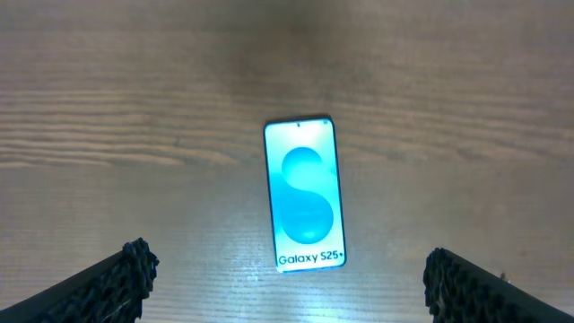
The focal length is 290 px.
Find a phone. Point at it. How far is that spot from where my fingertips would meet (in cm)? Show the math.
Where the fingertips would meet: pixel (286, 265), depth ~ 9.5 cm
Phone: pixel (300, 137), depth ~ 30.5 cm
Forward = object depth - fingertip depth = 30.5 - 9.5 = 21.0 cm
Right of the fingertips ~ 1.2 cm
Down from the fingertips ~ -5.9 cm
Total distance = sqrt(forward**2 + right**2 + down**2) = sqrt(21.0**2 + 1.2**2 + (-5.9)**2) = 21.8 cm
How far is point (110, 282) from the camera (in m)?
0.080
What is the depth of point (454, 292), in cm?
8.4
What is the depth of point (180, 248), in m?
0.309
